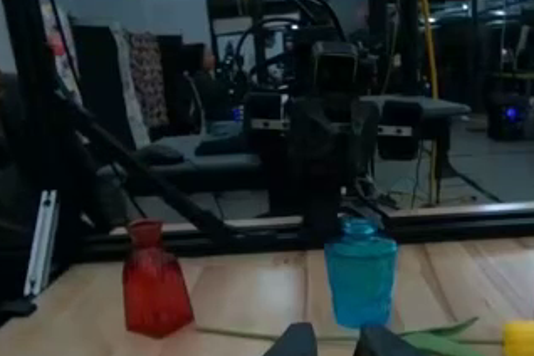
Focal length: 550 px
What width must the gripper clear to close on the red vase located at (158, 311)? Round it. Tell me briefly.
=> It's about 2 in across.
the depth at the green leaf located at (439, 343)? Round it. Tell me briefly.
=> It's 18 in away.
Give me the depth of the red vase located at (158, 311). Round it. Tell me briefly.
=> I'd estimate 21 in.
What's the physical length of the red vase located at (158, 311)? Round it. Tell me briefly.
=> It's 4 in long.
